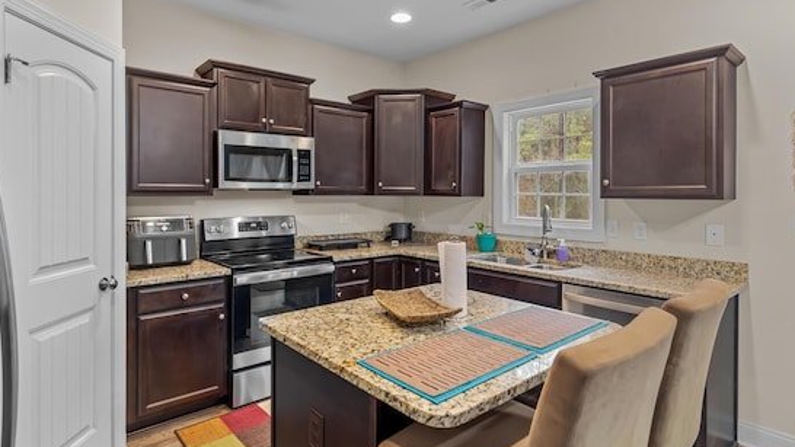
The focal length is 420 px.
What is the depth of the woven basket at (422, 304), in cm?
171.5
